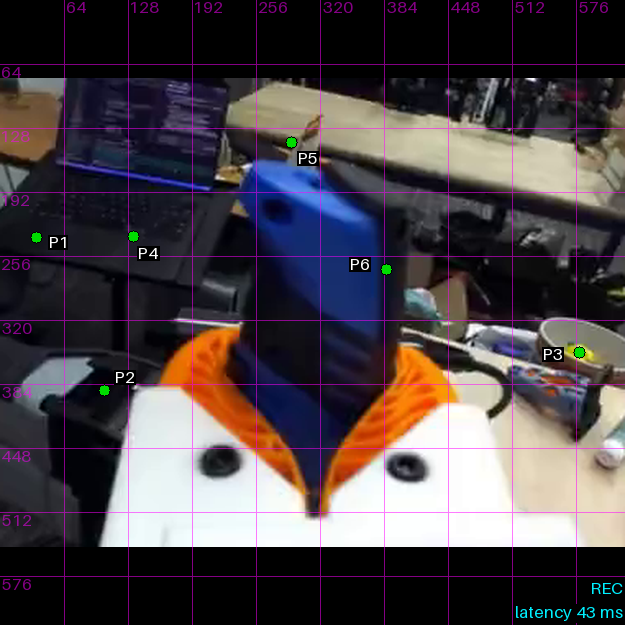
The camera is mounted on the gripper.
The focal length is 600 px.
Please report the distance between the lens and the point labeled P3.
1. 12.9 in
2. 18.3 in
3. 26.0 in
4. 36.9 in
4.
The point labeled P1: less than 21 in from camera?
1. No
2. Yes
1.
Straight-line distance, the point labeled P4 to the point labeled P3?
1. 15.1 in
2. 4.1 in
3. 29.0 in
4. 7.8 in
3.
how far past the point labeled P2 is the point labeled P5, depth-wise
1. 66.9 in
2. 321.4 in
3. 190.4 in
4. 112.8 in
1.
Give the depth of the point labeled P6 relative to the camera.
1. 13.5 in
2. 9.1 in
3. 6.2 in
3.
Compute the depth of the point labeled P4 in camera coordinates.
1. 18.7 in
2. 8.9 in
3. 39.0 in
3.
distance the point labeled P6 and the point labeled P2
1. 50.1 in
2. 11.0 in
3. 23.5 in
2.
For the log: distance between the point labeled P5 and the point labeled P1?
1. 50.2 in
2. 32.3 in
1.
